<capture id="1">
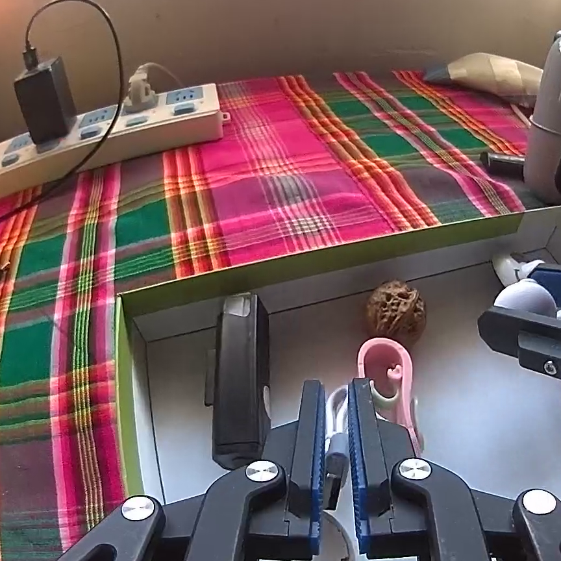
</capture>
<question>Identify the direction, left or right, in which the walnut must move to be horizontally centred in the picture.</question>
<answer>left</answer>
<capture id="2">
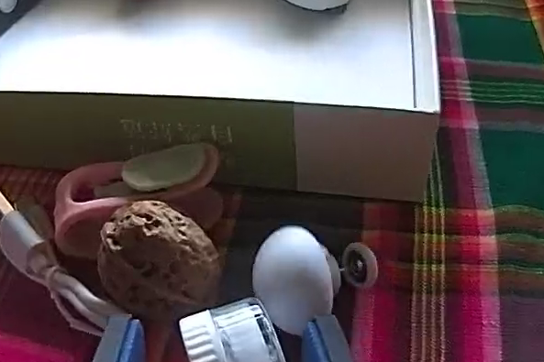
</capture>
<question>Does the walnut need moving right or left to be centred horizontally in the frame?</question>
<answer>right</answer>
